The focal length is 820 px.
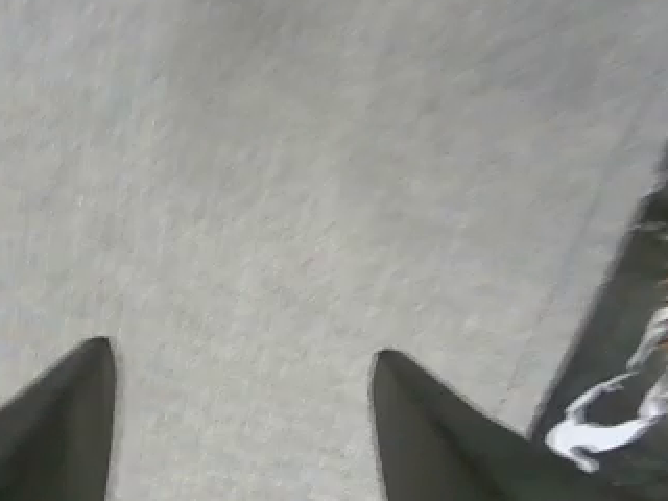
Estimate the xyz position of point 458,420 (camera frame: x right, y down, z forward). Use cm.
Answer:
(1.6, 2.2, 10.8)

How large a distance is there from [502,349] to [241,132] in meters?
0.09

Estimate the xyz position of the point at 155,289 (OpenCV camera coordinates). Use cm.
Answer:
(-5.4, 1.2, 24.2)

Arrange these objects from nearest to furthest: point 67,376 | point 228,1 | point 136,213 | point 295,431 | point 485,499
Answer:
point 485,499 < point 67,376 < point 228,1 < point 136,213 < point 295,431

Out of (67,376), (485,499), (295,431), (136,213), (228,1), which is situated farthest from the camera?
(295,431)

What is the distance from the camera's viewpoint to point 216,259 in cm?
23.5

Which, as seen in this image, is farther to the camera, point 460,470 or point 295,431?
point 295,431

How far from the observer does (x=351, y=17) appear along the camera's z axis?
20.1 cm

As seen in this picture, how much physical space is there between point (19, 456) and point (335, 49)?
0.460 feet

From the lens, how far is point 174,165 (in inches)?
8.82

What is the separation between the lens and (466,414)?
0.366 feet

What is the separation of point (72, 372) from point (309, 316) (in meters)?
0.12

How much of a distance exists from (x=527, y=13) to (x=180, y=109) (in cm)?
9.0

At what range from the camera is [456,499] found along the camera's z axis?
9.4 centimetres

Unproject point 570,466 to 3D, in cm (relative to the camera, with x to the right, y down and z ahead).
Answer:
(2.6, 2.4, 9.3)

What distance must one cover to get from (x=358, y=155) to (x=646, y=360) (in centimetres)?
9.5

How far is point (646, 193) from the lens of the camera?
0.21 metres

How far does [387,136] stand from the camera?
0.21 metres

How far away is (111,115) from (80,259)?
4.8 cm

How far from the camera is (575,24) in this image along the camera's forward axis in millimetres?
195

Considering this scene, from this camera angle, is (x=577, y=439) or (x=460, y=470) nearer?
(x=460, y=470)

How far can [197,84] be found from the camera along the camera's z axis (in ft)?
0.70

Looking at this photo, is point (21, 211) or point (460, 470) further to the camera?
point (21, 211)
